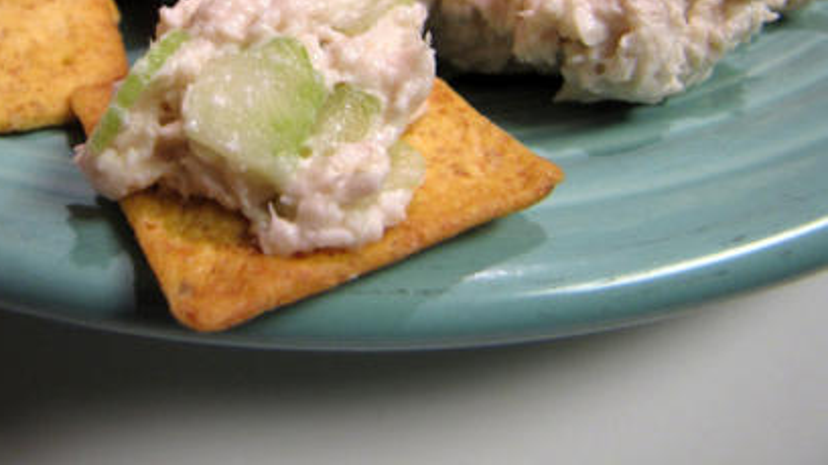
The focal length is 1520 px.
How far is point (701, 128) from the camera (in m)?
0.19
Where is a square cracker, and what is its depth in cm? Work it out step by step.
Location: (268, 283)
Edges: (151, 262), (553, 165)
Span in pixels = √((553 - 151)² + (262 - 165)²) = 414 px
Physical span ≈ 4.5 cm
Distance = focal length × physical span / span in pixels = 1520 × 4.5 / 414 = 16.5 cm
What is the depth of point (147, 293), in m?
0.16
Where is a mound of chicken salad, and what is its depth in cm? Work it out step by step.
Location: (277, 100)
Edges: (82, 165), (431, 51)
Span in pixels = √((431 - 82)² + (165 - 51)²) = 367 px
Physical span ≈ 4.1 cm
Distance = focal length × physical span / span in pixels = 1520 × 4.1 / 367 = 17.0 cm
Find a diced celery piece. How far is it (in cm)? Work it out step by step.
Location: (256, 108)
Edges: (212, 151), (307, 59)
Span in pixels = √((307 - 212)² + (151 - 59)²) = 132 px
Physical span ≈ 1.4 cm
Distance = focal length × physical span / span in pixels = 1520 × 1.4 / 132 = 16.1 cm
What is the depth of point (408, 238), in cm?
16.4
